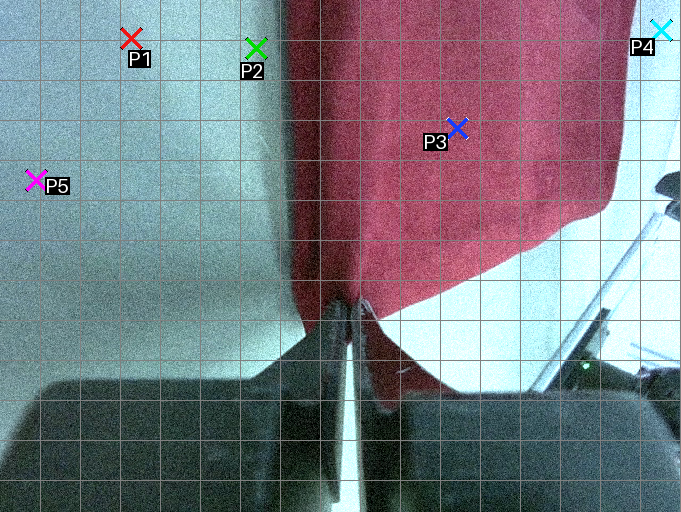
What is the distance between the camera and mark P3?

~6.3 inches

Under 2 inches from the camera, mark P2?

no

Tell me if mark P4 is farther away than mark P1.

yes

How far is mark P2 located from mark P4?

~15.5 inches

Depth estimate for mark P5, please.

~3.4 inches

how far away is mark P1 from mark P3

~4.5 inches

